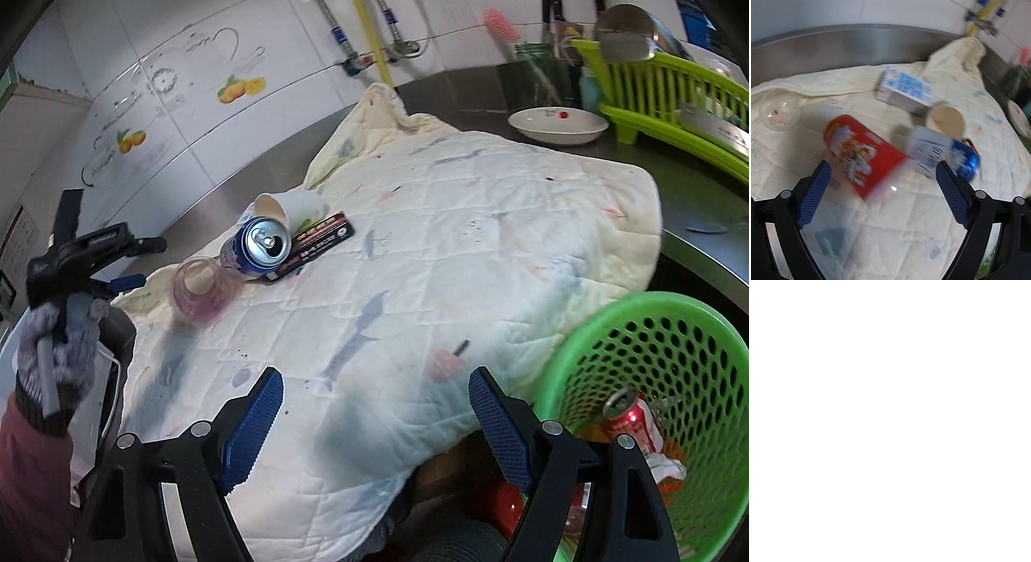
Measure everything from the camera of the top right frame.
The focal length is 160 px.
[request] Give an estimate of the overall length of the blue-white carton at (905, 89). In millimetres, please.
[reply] ~108 millimetres
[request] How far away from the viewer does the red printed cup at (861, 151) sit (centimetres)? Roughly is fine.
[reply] ~17 centimetres
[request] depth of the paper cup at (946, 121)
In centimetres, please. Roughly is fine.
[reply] ~25 centimetres
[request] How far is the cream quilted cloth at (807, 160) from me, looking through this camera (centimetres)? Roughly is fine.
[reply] ~20 centimetres
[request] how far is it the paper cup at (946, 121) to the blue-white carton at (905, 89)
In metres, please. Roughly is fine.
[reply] ~0.09 metres
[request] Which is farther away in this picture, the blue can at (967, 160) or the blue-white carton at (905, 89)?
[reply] the blue-white carton
